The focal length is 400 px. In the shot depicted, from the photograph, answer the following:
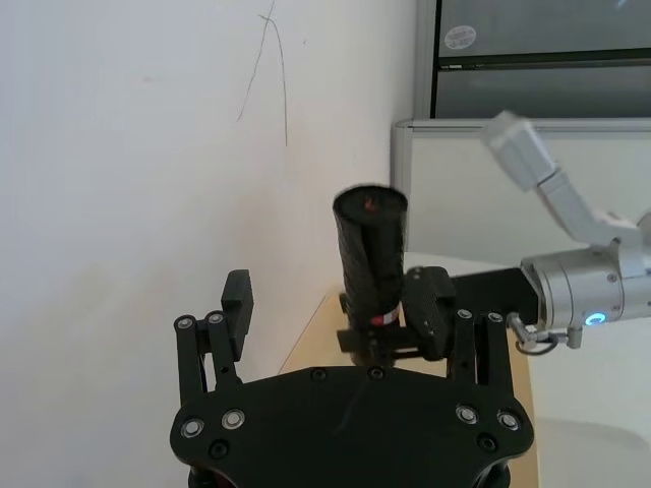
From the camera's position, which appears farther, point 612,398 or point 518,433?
point 612,398

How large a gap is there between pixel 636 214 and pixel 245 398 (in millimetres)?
899

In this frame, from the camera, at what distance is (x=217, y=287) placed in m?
0.310

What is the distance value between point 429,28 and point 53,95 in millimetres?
968

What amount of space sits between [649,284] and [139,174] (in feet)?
1.104

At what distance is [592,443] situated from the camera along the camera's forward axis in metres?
0.446

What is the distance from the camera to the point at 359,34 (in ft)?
1.711

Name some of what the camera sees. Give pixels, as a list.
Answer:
- roll (370, 264)

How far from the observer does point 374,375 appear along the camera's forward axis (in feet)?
0.408

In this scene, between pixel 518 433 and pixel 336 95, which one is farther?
pixel 336 95

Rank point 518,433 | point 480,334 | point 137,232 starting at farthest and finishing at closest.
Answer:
point 137,232
point 480,334
point 518,433

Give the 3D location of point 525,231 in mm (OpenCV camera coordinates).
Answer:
(415, -29, 824)

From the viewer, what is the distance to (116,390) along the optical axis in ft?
0.742

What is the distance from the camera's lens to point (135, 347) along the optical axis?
9.29 inches

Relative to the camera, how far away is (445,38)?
1006mm

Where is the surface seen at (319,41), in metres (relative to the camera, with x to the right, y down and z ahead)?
(-0.005, -0.208, 0.406)

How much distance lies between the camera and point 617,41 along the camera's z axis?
923mm

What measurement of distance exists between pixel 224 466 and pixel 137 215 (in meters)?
0.161
